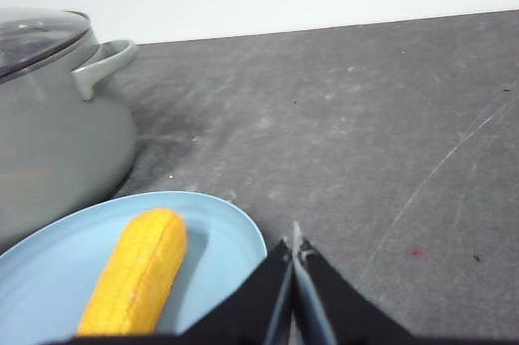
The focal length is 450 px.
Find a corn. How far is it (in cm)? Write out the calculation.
Position in the image: (139, 269)
Opposite edges: (105, 264), (170, 291)
Span in the image = sqrt((170 - 105)^2 + (291 - 264)^2) = 70 px
True span: about 4.2 cm
Depth = focal length * true span / span in the image = 450 * 4.2 / 70 = 27.0 cm
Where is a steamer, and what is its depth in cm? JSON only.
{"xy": [39, 139], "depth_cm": 31.7}
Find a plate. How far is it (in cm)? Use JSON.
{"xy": [28, 273], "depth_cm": 31.4}
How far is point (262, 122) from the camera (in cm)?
48.7
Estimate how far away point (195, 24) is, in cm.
79.0
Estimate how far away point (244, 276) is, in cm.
29.0
